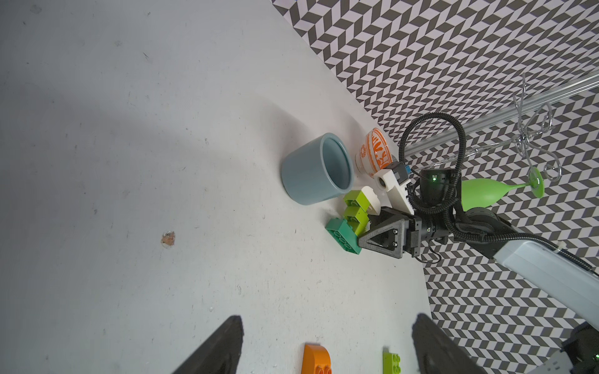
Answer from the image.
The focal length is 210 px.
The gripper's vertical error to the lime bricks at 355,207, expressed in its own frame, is 84 mm down.
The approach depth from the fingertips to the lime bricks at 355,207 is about 256 mm.
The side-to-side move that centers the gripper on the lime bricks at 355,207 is 65 mm right.
